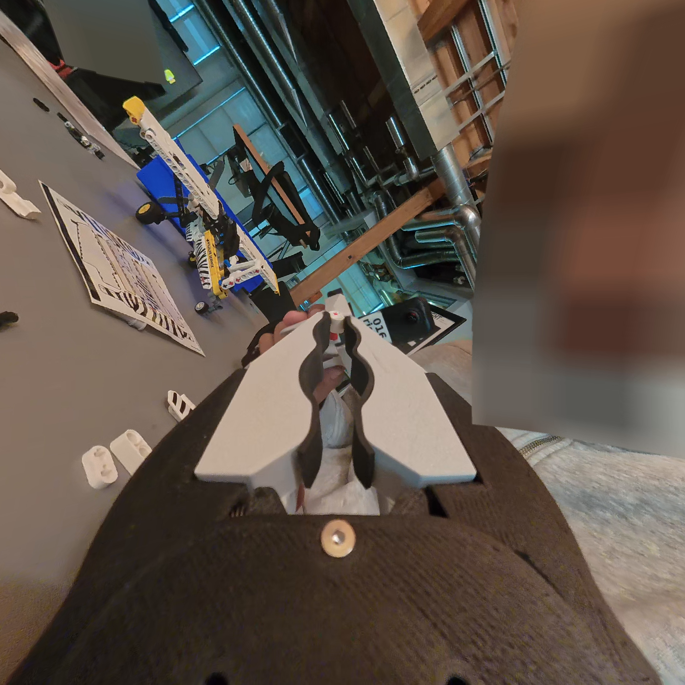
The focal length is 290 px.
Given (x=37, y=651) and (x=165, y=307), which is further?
(x=165, y=307)

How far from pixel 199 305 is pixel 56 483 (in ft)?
0.865

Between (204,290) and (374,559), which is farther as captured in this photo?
(204,290)

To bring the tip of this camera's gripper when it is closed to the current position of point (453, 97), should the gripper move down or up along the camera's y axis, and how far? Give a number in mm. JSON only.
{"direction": "up", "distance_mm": 2498}

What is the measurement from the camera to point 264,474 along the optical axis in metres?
0.064

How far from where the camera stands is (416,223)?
10.959 feet

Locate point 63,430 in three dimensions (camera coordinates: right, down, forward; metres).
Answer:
(-0.103, 0.032, 0.106)

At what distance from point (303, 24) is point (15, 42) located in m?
5.009

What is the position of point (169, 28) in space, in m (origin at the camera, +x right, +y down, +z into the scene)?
(-2.660, -4.839, 4.422)

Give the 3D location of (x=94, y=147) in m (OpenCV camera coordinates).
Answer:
(-0.357, -0.280, 0.413)

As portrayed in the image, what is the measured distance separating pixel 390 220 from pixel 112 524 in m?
3.461

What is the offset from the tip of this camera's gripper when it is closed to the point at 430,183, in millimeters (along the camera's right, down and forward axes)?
(970, -1731, 3003)

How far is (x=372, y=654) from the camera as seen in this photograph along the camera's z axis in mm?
39

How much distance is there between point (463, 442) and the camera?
0.072 metres

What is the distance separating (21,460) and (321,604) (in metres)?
0.106

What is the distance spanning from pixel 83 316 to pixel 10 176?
127mm

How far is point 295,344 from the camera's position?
0.108 metres

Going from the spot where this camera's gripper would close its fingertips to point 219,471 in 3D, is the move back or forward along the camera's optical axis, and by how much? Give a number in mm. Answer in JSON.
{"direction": "back", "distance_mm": 88}

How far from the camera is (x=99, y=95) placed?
1.826 meters

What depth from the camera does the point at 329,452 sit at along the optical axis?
0.357m

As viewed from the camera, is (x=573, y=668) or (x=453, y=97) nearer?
(x=573, y=668)

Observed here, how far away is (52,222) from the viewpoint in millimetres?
196

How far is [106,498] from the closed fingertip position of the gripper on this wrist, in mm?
120

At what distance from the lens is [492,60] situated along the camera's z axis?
254.1cm

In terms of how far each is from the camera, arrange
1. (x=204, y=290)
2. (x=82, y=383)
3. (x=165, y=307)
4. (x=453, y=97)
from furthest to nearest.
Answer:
1. (x=453, y=97)
2. (x=204, y=290)
3. (x=165, y=307)
4. (x=82, y=383)

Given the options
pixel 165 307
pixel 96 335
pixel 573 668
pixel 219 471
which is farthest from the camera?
pixel 165 307
